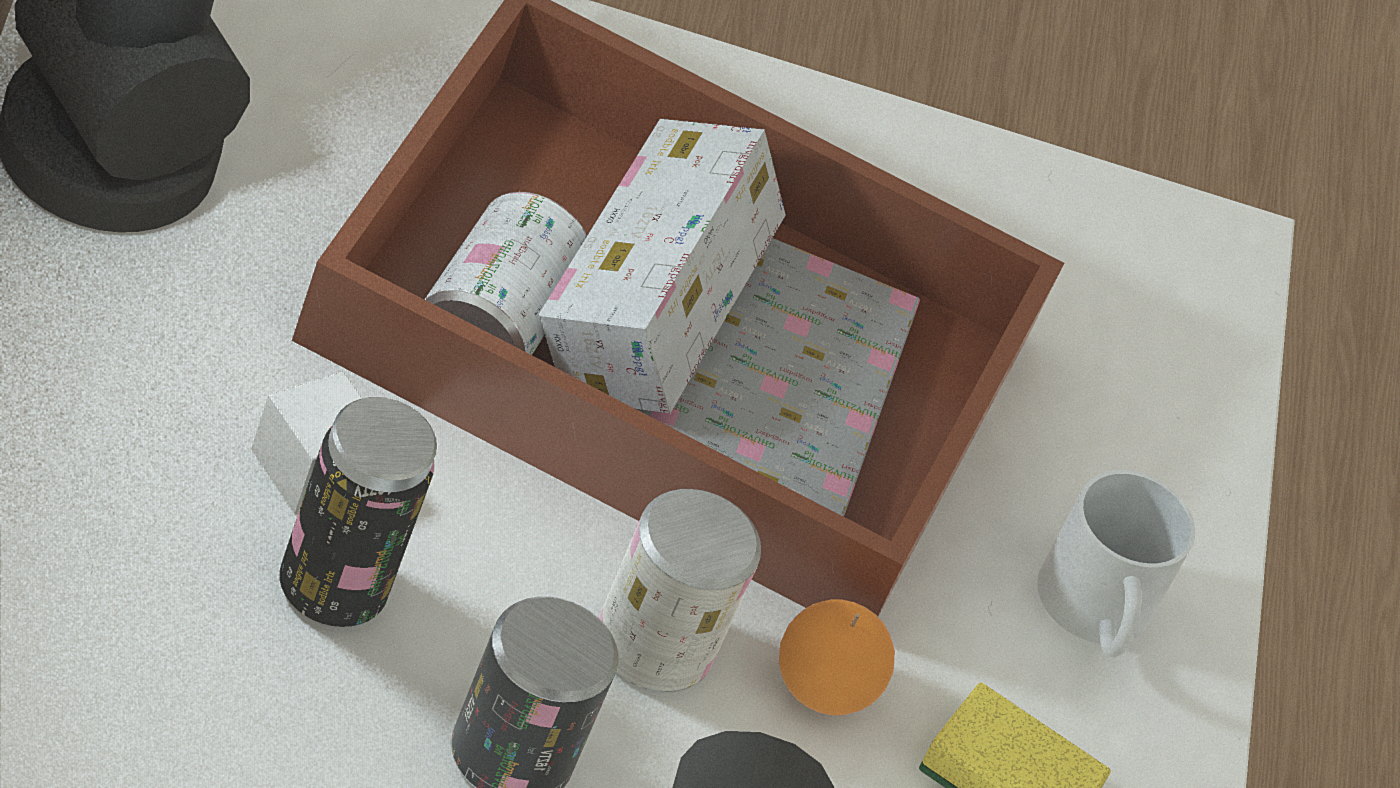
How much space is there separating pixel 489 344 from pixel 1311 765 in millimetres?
1162

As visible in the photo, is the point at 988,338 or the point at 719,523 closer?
the point at 719,523

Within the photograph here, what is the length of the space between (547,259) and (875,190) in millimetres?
247

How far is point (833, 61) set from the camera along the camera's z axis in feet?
13.644

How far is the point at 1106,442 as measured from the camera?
10.002 feet

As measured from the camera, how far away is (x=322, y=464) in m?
2.695

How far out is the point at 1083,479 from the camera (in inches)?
118.97

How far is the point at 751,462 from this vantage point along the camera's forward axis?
2.924 m

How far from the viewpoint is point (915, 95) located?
415.9 cm

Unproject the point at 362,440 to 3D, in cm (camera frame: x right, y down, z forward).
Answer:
(-19.2, 2.7, 268.6)

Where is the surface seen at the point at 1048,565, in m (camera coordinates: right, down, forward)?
(0.217, 0.107, 2.936)

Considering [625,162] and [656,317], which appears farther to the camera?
[625,162]

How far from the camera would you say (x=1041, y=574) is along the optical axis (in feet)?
9.672

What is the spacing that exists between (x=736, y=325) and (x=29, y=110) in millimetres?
465

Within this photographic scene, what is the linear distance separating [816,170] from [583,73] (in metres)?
0.166

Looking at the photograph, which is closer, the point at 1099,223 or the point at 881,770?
the point at 881,770

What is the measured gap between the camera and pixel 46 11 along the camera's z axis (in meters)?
2.879
